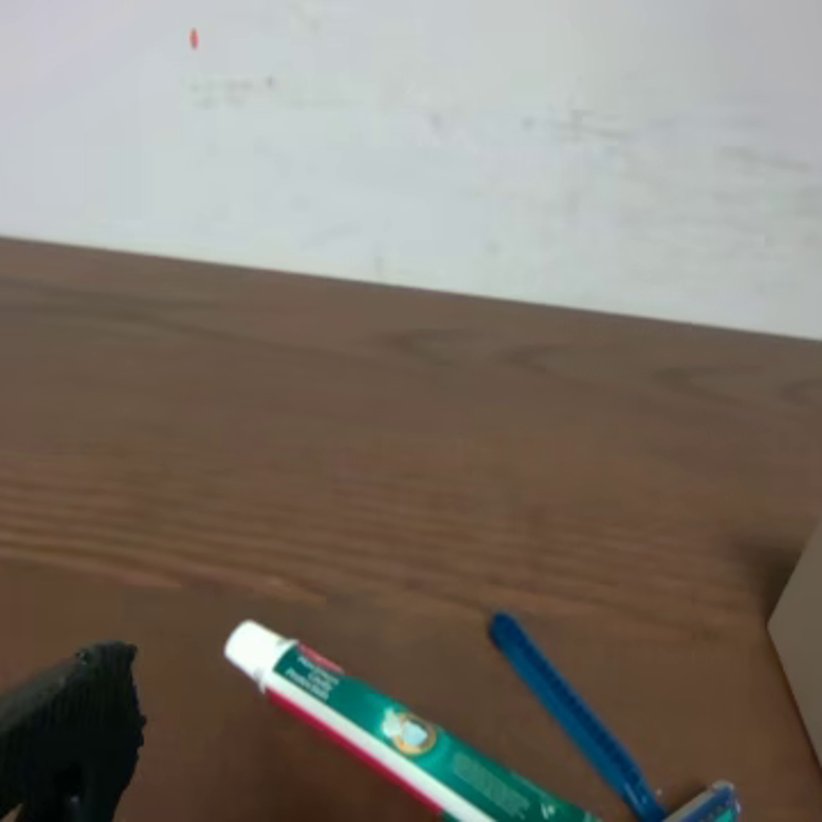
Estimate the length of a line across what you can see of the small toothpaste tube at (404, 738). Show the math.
Physical size ≈ 2.0 cm
Opposite edges: (385, 772), (417, 717)
Size in pixels = √((417 - 385)² + (772 - 717)²) = 64 px
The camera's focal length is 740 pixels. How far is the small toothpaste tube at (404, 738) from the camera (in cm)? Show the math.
Distance = focal length · physical size / size in pixels = 740 · 2.0 / 64 = 23.1 cm
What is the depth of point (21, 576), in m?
0.308
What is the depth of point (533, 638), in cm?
31.8
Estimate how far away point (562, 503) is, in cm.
39.9
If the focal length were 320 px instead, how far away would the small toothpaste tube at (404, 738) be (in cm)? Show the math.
Distance = focal length · physical size / size in pixels = 320 · 2.0 / 64 = 10.0 cm
